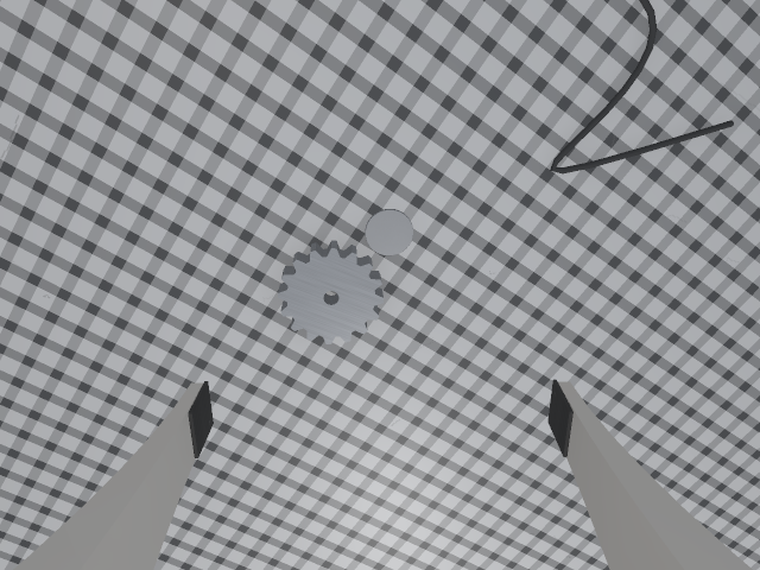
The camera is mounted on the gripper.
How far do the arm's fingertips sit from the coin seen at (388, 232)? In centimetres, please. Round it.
About 15 cm.
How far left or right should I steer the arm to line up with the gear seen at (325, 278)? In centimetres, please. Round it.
From here, 3 cm left.
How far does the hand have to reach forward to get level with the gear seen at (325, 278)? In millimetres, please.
The gear seen at (325, 278) is 137 mm ahead.
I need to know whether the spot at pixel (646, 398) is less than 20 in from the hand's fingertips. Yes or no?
Yes
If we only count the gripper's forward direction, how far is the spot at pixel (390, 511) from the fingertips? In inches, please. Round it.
Looks like 6 in.
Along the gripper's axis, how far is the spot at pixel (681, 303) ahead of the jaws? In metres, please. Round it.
0.16 m along the approach axis.
